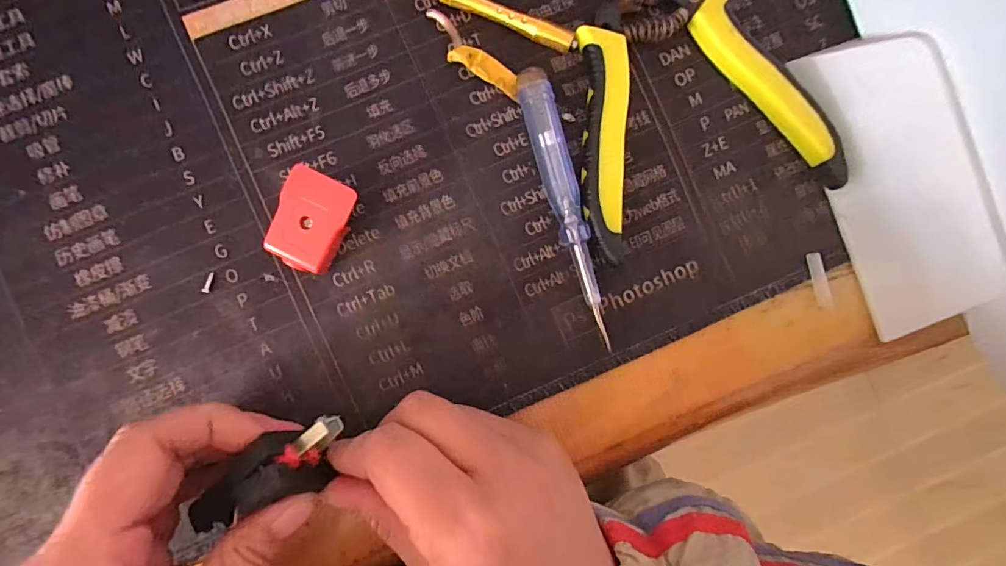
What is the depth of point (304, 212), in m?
0.19
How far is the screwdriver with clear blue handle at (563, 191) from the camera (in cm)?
20.7
